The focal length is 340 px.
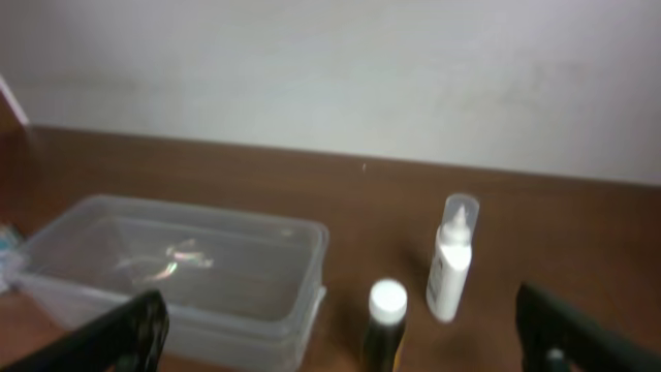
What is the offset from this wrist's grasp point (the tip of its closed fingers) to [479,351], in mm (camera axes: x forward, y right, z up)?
(247, 157, -137)

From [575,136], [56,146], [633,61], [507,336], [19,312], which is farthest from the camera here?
[56,146]

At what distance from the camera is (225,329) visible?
28.8cm

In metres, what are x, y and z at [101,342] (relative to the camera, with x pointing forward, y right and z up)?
(0.068, -0.046, -0.032)

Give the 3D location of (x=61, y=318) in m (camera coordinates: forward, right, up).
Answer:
(0.374, -0.300, -0.151)

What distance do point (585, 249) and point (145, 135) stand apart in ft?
2.933

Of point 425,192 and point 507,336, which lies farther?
point 425,192

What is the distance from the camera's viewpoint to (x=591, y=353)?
6.4 centimetres

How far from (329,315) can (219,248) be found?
16.7 cm

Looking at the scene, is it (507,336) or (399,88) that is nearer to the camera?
(507,336)

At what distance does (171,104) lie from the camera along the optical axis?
0.750m

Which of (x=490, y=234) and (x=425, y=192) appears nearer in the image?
(x=490, y=234)

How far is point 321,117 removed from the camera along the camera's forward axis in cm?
66.8

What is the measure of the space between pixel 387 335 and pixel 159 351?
8.83 inches

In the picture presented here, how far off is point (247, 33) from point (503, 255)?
0.562 m

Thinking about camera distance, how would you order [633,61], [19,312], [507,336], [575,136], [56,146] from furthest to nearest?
[56,146] → [575,136] → [633,61] → [19,312] → [507,336]

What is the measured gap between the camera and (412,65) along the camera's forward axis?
57.1 cm

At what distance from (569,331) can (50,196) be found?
2.530 feet

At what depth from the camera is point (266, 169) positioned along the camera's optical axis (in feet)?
2.146

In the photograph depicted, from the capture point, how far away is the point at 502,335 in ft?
1.165

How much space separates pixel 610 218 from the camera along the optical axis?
50.1cm

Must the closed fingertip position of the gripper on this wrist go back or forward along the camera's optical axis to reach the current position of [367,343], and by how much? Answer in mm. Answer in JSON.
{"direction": "forward", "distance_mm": 195}

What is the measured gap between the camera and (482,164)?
634mm

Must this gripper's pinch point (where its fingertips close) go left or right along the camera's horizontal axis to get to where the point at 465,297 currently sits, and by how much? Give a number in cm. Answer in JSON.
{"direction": "right", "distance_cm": 16.4}

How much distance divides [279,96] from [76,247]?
420mm

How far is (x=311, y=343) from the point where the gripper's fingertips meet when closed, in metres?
0.296

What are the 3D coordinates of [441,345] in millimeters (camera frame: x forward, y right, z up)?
(349, 120, -169)
